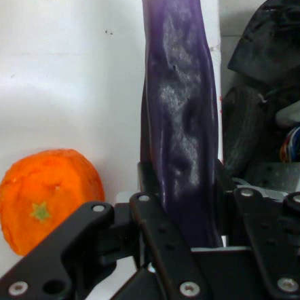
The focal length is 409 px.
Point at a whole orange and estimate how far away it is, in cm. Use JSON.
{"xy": [50, 198], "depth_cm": 20.3}
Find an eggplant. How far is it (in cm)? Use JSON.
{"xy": [178, 116], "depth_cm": 17.6}
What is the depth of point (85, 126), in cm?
25.7
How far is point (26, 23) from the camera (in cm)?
26.3
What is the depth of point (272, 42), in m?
0.672
